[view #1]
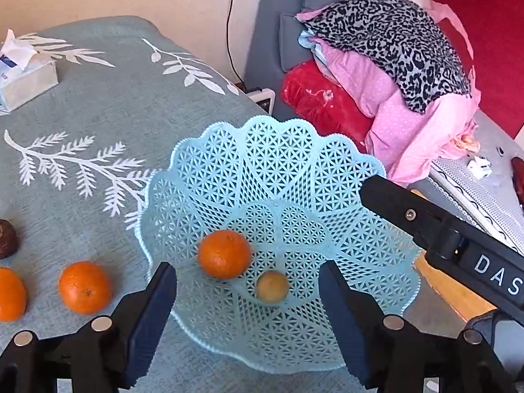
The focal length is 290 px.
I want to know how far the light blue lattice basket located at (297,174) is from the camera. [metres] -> 0.282
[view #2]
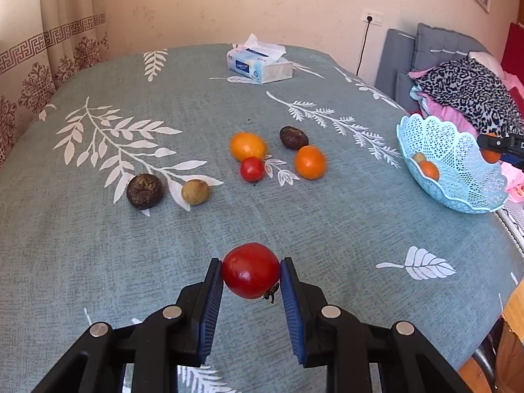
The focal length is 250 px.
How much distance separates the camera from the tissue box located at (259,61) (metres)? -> 0.446
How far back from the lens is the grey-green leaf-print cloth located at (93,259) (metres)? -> 0.196
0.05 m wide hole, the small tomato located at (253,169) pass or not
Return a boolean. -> true
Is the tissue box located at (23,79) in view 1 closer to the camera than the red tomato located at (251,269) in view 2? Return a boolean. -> false
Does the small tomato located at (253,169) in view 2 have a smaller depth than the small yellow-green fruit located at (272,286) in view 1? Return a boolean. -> false
